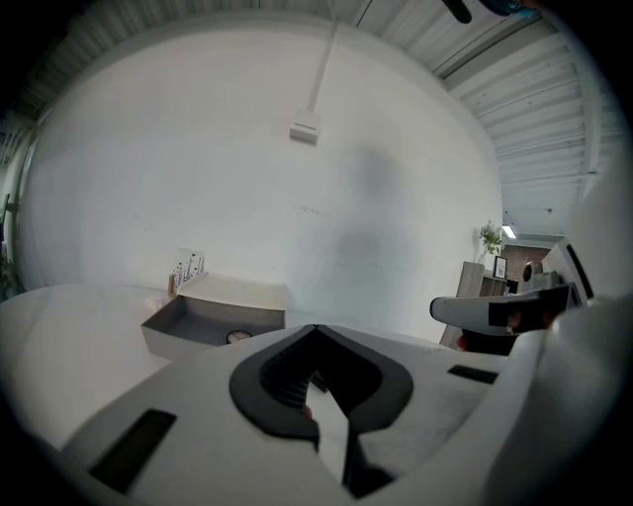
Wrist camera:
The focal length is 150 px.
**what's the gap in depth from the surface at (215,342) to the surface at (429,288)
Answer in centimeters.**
37.2 centimetres

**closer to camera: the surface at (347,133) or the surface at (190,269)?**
The surface at (190,269)

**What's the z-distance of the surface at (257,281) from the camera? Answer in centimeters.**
42.0 centimetres

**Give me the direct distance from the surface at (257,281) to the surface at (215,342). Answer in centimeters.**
20.9 centimetres

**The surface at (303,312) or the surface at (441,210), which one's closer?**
The surface at (303,312)

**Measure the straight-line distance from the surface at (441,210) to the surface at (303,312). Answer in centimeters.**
78.0 centimetres

